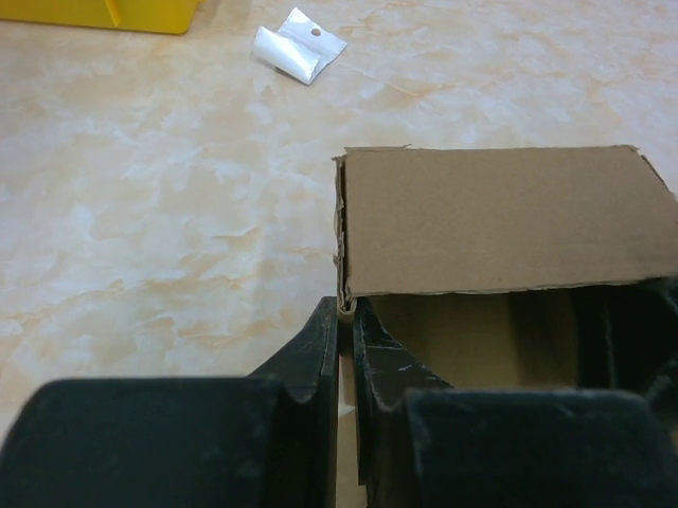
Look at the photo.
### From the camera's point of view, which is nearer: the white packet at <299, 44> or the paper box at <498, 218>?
paper box

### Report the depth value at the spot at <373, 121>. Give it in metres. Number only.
0.300

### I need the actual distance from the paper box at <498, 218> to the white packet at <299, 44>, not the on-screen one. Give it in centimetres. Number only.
24.6

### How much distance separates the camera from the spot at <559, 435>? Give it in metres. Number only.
0.031

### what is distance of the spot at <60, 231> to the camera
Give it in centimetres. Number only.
23.7

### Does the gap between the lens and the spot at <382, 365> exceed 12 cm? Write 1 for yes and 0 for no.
0

